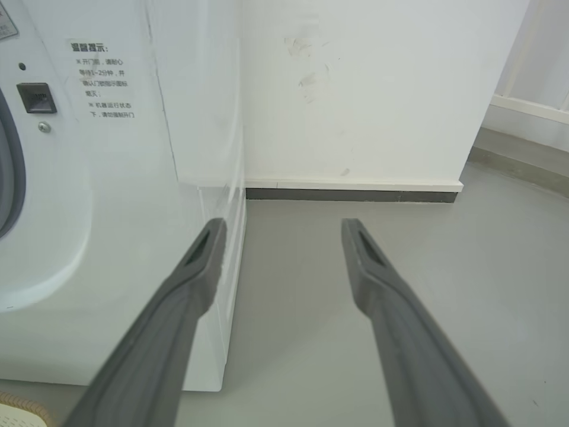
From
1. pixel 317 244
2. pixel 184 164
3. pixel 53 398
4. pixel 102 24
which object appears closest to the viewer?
pixel 102 24

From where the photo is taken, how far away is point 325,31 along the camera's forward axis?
26.77 inches

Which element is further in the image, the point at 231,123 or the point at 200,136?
the point at 231,123

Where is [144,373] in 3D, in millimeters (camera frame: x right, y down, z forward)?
(-29, 33, 60)

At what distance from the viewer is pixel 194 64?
27.6cm

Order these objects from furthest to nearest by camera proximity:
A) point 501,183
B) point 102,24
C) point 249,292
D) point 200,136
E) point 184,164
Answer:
1. point 501,183
2. point 249,292
3. point 200,136
4. point 184,164
5. point 102,24

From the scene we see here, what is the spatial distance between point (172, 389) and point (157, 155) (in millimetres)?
193

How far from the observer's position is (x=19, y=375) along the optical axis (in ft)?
1.469

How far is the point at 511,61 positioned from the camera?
3.811 feet

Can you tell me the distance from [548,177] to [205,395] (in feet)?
4.398

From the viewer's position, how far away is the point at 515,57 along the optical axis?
115.6 centimetres

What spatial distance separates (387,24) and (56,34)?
70.6 centimetres

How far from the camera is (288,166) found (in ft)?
2.938

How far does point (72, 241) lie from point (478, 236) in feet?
3.108

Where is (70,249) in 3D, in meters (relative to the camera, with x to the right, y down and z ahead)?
(-0.222, 0.037, 0.298)

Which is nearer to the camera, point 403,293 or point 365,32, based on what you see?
point 403,293

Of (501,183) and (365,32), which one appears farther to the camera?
(501,183)

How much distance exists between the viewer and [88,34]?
17.2 centimetres

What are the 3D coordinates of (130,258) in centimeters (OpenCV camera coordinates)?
(-15.3, 4.4, 28.8)

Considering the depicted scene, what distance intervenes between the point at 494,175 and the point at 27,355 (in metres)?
1.430

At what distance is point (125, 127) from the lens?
0.208 meters

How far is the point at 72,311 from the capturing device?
34.1 centimetres

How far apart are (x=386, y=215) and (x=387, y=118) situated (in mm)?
287
